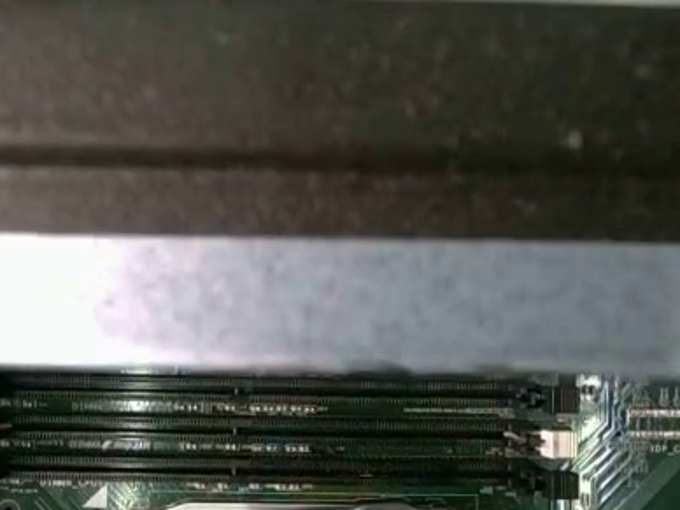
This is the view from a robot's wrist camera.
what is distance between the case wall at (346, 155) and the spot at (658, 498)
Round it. 18 centimetres
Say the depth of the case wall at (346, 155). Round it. 3 centimetres
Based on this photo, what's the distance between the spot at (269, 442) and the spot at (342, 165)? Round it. 15 centimetres
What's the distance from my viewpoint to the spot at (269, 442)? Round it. 18 centimetres
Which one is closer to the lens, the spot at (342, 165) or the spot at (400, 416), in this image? the spot at (342, 165)
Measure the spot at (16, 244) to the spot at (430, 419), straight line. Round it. 16 centimetres
